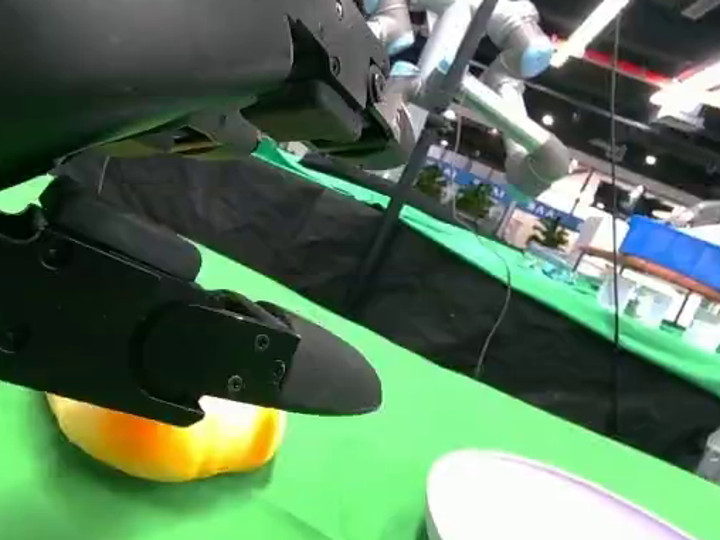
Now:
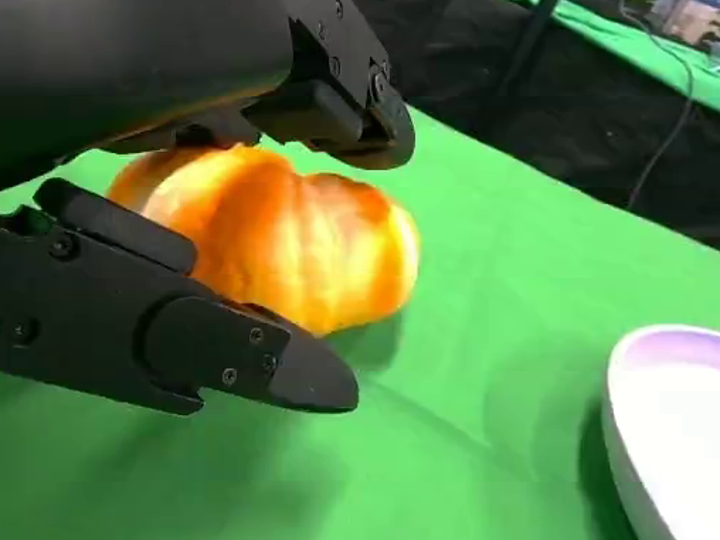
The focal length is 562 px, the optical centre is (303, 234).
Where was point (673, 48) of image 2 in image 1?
[494, 247]
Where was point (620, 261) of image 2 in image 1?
[454, 413]
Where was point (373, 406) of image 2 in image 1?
[257, 513]
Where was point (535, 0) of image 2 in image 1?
[384, 205]
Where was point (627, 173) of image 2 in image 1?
[471, 349]
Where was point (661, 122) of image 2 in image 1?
[491, 306]
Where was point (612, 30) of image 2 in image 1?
[445, 230]
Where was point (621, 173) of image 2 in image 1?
[466, 349]
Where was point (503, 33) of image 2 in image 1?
[361, 230]
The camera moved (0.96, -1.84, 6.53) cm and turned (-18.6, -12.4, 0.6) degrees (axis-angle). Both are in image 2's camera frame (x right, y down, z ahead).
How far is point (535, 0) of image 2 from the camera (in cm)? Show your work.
Same point in image 1: (384, 205)
Lens distortion: small
Without the rotation = (384, 205) rotated by (18.6, 12.4, -0.6) degrees = (526, 2)
Parallax in x = 526 - 535 = -9 px, too small to triangulate
Depth by eye: about 79.6 cm
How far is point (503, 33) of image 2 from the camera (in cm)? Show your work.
Same point in image 1: (361, 230)
Lens distortion: small
Without the rotation = (361, 230) rotated by (18.6, 12.4, -0.6) degrees = (496, 33)
Parallax in x = 496 - 503 = -7 px, too small to triangulate
Depth by eye: about 79.8 cm
